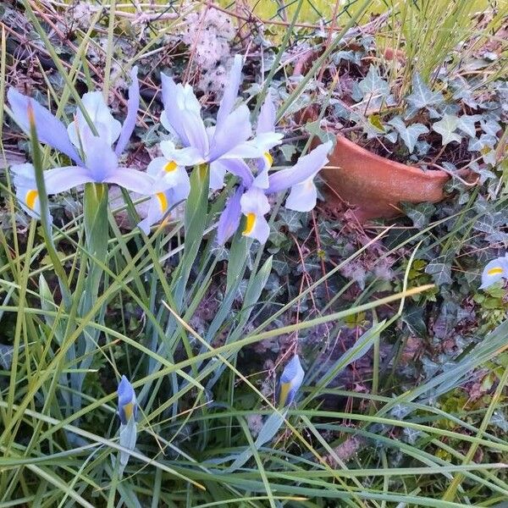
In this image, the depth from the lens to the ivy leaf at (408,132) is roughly 0.717 m.
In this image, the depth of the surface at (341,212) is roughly 0.742 m.
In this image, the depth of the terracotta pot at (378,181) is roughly 0.709 m.
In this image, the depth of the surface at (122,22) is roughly 0.831 m.
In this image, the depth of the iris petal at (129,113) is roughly 0.481 m.
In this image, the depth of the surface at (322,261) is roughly 0.736 m.
